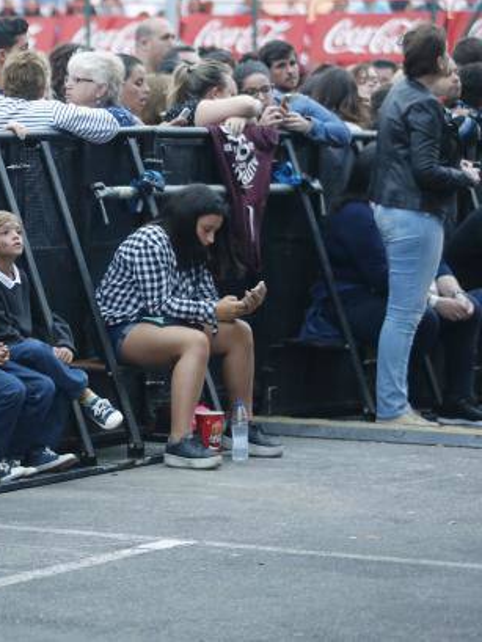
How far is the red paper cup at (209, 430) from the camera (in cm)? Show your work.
Edges: (209, 407), (209, 448)
Physical span ≈ 20.6 cm
Apparent span = 448 - 407 = 41 px
Focal length ≈ 4030 px
Depth = focal length × physical span / apparent span = 4030 × 20.6 / 41 = 2024.8 cm
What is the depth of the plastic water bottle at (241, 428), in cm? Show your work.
Edges: (240, 402), (239, 461)
Physical span ≈ 30.0 cm
Apparent span = √((240 - 239)² + (461 - 402)²) = 59 px
Depth = focal length × physical span / apparent span = 4030 × 30.0 / 59 = 2049.2 cm
